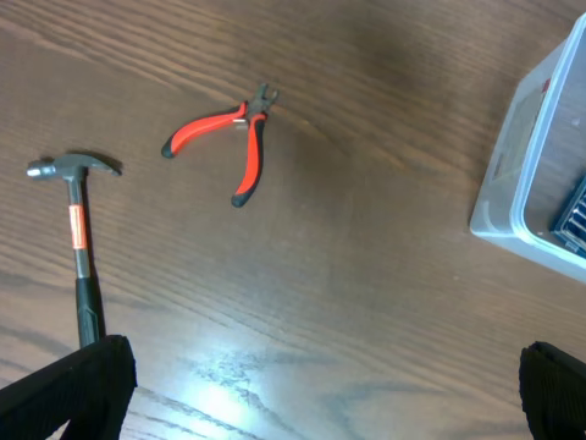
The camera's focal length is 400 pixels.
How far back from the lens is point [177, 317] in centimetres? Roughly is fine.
34
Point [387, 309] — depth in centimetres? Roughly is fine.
34
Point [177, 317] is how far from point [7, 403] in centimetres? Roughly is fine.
28
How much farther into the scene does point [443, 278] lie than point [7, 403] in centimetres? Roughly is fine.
28
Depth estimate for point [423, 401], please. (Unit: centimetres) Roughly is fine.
33
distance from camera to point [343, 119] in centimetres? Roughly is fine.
36
